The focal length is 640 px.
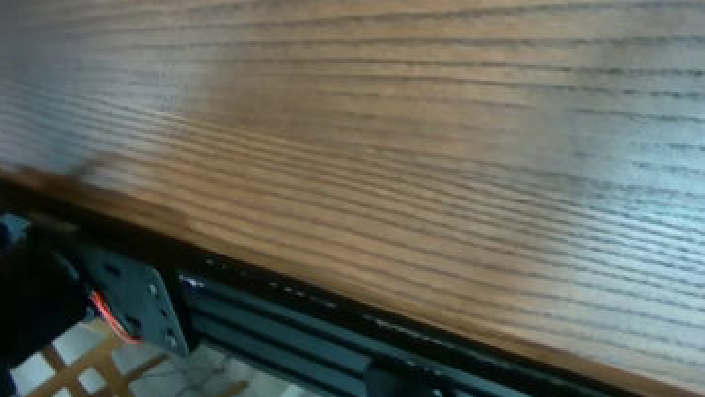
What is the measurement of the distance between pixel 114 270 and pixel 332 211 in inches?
6.68

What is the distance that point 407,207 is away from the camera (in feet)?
0.880

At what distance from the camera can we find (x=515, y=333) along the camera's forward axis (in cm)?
26.8

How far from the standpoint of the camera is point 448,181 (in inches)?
9.77

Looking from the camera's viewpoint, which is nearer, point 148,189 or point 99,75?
point 99,75

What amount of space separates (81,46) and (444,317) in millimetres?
231

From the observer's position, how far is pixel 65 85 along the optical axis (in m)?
0.377

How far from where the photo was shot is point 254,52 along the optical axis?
0.902 feet

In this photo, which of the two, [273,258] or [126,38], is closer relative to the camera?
[126,38]

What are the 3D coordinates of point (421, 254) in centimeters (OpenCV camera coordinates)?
(3.1, 2.4, 27.7)

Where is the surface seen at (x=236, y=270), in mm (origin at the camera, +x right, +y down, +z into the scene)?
(-62, 39, 359)

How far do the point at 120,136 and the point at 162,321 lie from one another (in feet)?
0.364

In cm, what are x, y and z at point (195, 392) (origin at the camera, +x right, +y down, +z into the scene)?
(-58.2, 73.2, 248.4)

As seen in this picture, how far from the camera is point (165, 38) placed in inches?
12.01

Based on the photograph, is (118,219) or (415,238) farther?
(118,219)

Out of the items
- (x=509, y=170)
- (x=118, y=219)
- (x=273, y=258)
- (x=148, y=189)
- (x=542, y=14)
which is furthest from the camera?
(x=118, y=219)

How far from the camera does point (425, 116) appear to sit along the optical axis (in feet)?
0.784

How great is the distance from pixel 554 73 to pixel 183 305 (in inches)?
10.50

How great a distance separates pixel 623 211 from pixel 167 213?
0.863 feet

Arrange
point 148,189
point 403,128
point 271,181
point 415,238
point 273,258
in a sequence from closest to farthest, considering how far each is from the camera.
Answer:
1. point 403,128
2. point 415,238
3. point 271,181
4. point 273,258
5. point 148,189

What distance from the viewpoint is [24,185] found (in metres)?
0.479

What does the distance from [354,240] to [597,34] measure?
0.151m

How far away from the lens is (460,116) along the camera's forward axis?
23.0cm
